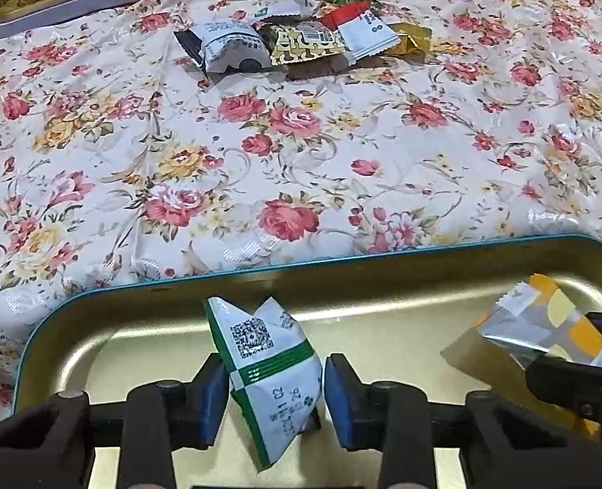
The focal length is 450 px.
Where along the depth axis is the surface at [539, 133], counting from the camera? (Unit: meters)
0.25 m
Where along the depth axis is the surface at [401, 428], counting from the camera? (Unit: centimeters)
8 cm
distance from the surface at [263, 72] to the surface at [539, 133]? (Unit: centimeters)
19 cm
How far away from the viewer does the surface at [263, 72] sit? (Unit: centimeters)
28 cm
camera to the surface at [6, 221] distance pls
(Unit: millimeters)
206 mm
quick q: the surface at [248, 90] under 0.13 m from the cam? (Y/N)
N
